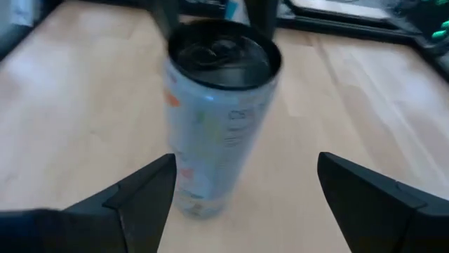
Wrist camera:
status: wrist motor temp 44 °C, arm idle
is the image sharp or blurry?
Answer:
It's blurry overall, with soft detail on the object and the background.
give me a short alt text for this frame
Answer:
A pale cylindrical container with a dark top stands over a light wood surface, with black gripper fingers in the foreground.
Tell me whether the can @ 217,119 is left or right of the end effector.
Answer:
left
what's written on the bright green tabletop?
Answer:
The tabletop isn't green, it's light wood, and no writing is visible on it.
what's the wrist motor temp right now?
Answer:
44 °C
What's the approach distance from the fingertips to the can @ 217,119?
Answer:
roughly 0.5 inches
